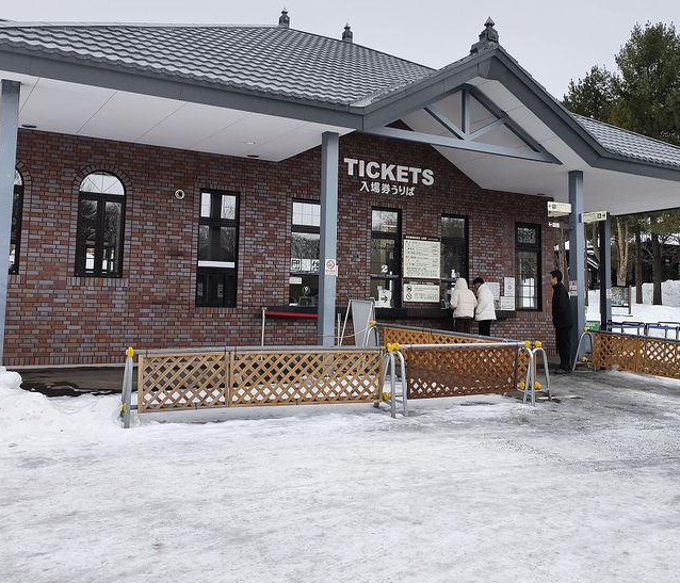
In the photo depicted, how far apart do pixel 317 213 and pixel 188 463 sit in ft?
26.9

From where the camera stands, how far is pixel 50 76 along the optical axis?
27.0ft

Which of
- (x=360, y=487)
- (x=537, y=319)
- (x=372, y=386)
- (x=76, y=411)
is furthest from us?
(x=537, y=319)

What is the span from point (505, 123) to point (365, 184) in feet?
10.4

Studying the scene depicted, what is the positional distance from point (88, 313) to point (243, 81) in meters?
4.86

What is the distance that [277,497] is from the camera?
480 centimetres

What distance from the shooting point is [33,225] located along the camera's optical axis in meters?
11.2

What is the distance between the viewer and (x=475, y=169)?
14.4 meters

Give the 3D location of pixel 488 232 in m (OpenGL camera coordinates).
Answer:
(3.36, 1.32, -15.15)

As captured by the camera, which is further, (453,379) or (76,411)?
(453,379)

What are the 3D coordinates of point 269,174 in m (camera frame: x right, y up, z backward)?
(-1.32, 2.21, -12.94)

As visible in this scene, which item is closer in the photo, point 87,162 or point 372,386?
point 372,386

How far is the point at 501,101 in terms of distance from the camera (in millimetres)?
11647

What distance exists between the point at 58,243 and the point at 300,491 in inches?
316

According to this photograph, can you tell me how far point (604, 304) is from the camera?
1656 cm

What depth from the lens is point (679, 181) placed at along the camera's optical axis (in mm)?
13127

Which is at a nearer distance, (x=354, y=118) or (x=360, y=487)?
(x=360, y=487)

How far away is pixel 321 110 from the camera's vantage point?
9625 millimetres

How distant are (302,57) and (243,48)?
4.89 feet

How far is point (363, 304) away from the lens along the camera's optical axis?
38.9ft

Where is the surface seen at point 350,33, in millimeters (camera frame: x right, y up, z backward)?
(263, 6328, -16727)

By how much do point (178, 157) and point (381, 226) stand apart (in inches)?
166

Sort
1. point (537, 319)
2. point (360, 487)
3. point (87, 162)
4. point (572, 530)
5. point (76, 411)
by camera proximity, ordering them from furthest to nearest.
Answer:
point (537, 319)
point (87, 162)
point (76, 411)
point (360, 487)
point (572, 530)
